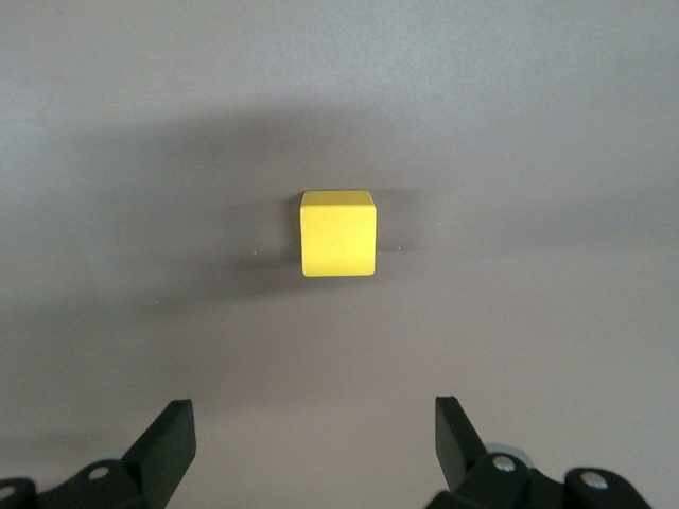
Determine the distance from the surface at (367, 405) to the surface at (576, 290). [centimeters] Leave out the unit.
20.6
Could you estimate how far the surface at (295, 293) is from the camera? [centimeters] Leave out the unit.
33.5
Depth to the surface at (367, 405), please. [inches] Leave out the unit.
14.8
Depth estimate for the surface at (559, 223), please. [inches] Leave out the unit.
12.5
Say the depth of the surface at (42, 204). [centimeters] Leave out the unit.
30.5
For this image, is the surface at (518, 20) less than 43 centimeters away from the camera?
yes
